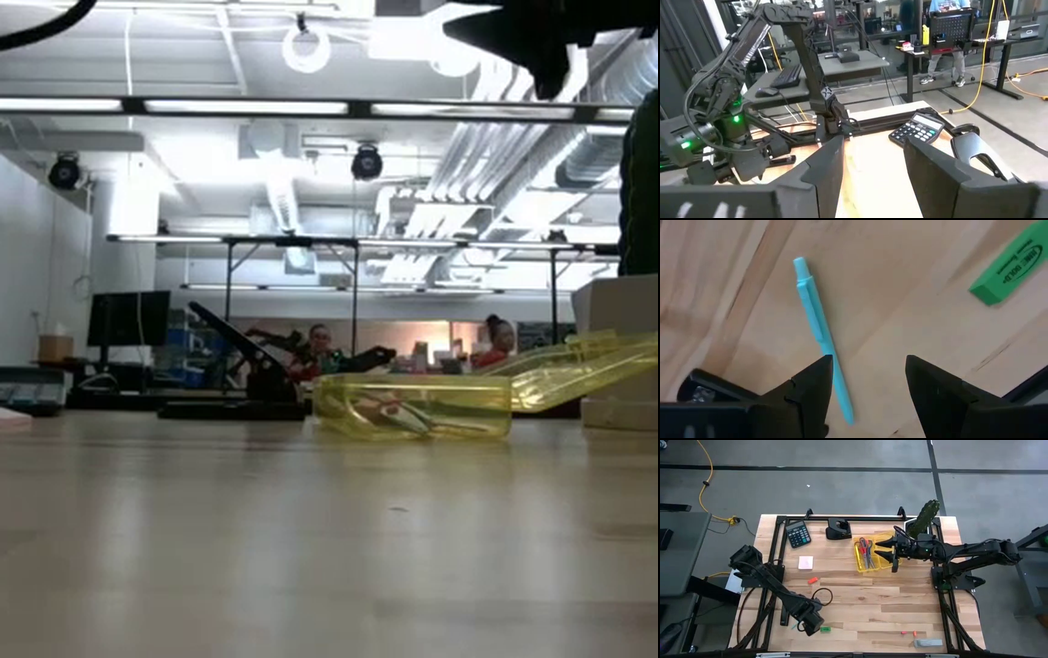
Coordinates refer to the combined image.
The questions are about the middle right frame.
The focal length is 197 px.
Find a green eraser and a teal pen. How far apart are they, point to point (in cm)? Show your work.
Green eraser: pixel (1008, 271), depth ≈ 11.9 cm
Teal pen: pixel (819, 326), depth ≈ 12.5 cm
Gap across the image ≈ 12.2 cm
Depth gap = 12.5 − 11.9 = 0.6 cm
Straight-line distance = √(gap across the image² + depth gap²) = √(12.2² + 0.6²) = 12.2 cm
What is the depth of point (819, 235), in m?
0.110
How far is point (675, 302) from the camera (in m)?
0.121
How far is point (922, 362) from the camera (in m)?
0.094
